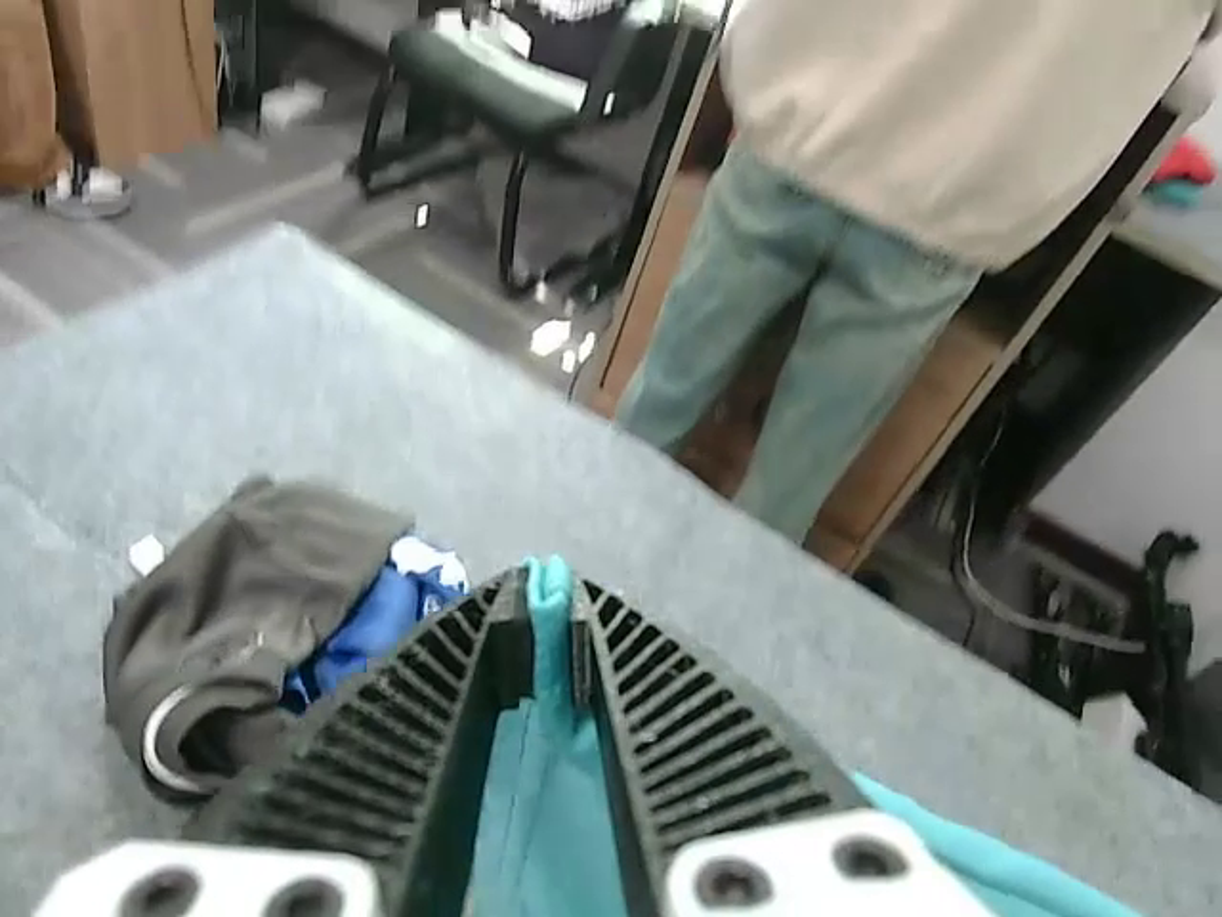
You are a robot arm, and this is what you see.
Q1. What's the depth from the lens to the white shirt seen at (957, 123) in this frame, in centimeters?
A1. The depth is 85.4 cm.

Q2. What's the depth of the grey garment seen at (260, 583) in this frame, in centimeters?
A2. The depth is 42.0 cm.

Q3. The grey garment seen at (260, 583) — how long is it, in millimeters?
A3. It measures roughly 160 mm.

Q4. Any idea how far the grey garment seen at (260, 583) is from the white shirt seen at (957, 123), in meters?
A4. About 0.777 m, straight-line.

